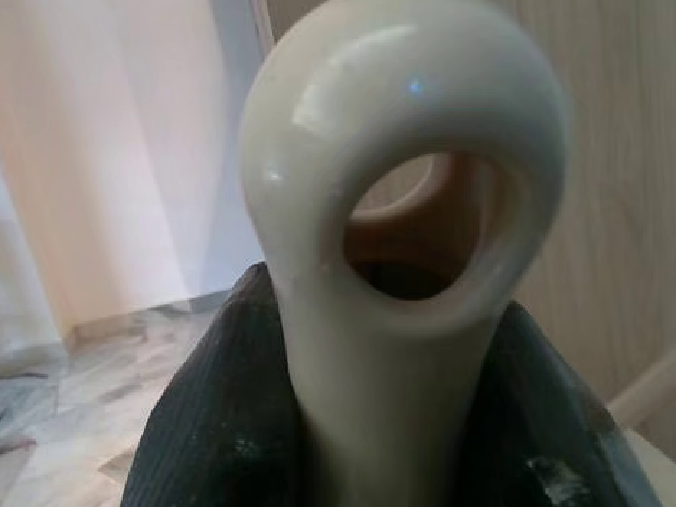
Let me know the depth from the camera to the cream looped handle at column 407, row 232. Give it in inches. 2.6 inches from the camera.
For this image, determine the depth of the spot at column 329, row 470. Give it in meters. 0.066 meters from the camera.
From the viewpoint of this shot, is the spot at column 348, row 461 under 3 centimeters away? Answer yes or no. No.
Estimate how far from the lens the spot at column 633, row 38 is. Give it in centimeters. I'd estimate 55.5 centimeters.
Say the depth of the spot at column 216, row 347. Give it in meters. 0.065 meters, roughly.
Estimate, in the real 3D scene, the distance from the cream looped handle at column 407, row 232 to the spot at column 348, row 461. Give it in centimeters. They're about 2.6 centimeters apart.
